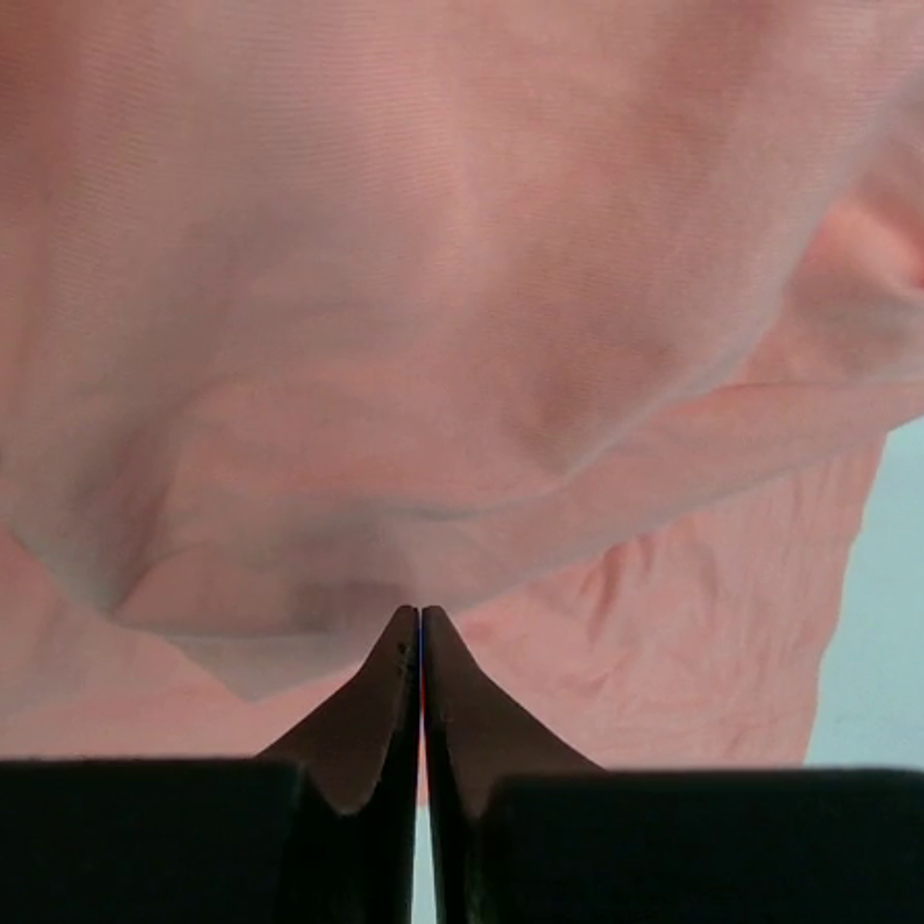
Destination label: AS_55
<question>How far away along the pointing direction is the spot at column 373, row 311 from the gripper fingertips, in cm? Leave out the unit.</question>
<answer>0.7</answer>
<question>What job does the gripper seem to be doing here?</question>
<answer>Handling or folding fabric</answer>
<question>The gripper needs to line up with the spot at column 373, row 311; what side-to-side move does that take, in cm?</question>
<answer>0.6 to the left</answer>
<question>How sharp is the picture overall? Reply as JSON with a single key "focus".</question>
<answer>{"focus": "somewhat soft"}</answer>
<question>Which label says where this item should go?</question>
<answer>AS_55</answer>
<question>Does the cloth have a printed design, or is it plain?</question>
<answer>It looks plain, with only folds, wrinkles and a fine weave showing.</answer>
